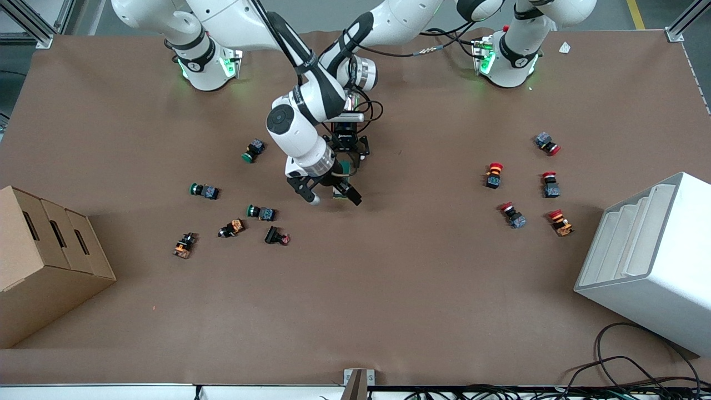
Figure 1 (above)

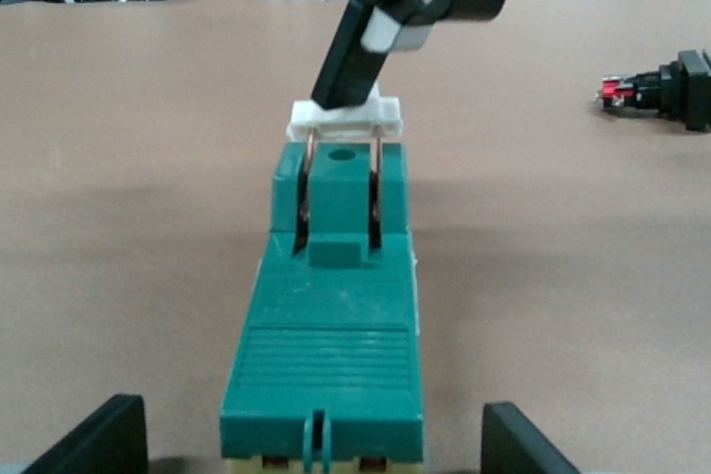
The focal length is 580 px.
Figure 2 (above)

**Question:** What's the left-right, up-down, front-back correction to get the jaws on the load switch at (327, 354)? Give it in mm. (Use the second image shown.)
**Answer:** I can touch the load switch at (327, 354) with my fingertips by moving 4 mm to the right, 31 mm up and 30 mm back.

